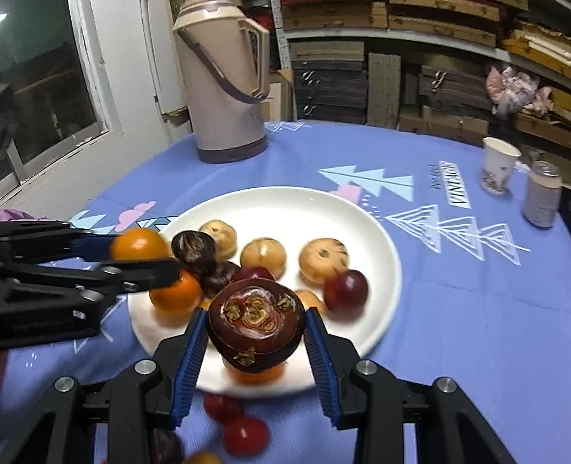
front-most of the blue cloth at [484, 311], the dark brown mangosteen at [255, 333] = dark brown mangosteen
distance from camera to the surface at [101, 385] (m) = 0.061
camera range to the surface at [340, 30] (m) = 1.056
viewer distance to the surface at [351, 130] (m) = 0.618
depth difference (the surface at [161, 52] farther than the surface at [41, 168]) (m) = 0.342
